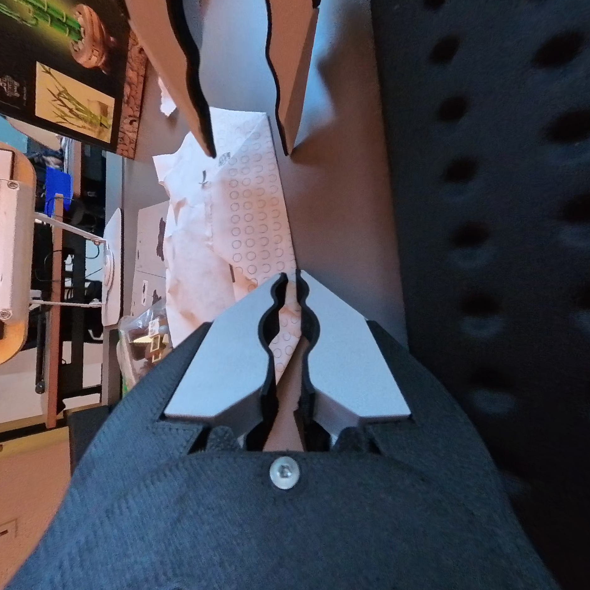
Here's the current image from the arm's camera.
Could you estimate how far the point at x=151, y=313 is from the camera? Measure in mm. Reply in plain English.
Looking through the camera, the point at x=151, y=313 is about 232 mm away.
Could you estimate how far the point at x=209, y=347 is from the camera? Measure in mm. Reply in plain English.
Looking through the camera, the point at x=209, y=347 is about 84 mm away.
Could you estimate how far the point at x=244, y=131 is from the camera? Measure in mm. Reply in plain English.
Looking through the camera, the point at x=244, y=131 is about 186 mm away.
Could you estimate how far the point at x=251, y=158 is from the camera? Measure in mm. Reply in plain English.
Looking through the camera, the point at x=251, y=158 is about 174 mm away.
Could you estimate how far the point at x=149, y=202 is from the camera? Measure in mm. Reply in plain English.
Looking through the camera, the point at x=149, y=202 is about 365 mm away.
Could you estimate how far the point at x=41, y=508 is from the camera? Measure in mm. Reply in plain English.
Looking through the camera, the point at x=41, y=508 is about 4703 mm away.
